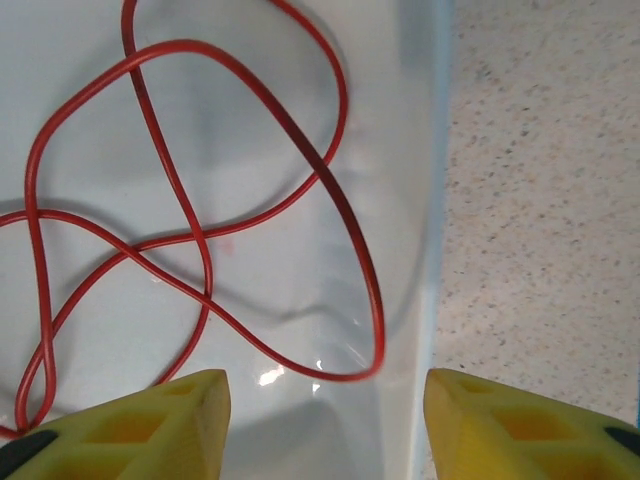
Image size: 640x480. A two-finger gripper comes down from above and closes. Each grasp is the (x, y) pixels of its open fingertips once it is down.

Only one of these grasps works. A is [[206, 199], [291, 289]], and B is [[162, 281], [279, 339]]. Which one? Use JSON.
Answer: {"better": "B", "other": "misses"}

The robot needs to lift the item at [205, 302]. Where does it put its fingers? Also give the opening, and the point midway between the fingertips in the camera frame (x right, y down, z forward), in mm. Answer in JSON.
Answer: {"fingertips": [[201, 334], [235, 280]], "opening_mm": 26, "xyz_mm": [-41, 25, 156]}

